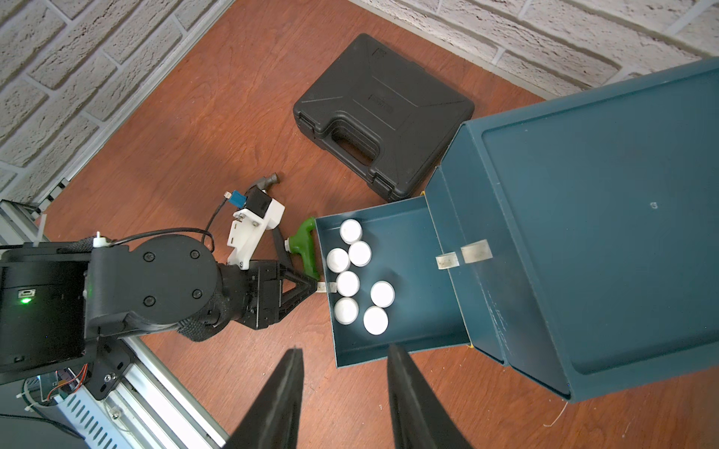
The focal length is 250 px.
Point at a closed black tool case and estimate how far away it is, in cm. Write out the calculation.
Location: (383, 112)
Edge pixels: (343, 164), (417, 64)
Apparent span = sqrt((417 - 343)^2 + (164 - 64)^2) = 124 px
True span ≈ 19.8 cm
Distance = focal length * true span / apparent span = 250 * 19.8 / 124 = 39.9 cm
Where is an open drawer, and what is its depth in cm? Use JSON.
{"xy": [420, 253], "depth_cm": 39.1}
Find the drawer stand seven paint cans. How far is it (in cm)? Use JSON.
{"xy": [347, 283], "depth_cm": 35.9}
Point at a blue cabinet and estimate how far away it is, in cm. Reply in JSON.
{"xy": [622, 233], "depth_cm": 17.2}
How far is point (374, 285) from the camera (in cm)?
36.4
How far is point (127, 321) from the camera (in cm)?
16.9
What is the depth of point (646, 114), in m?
0.191
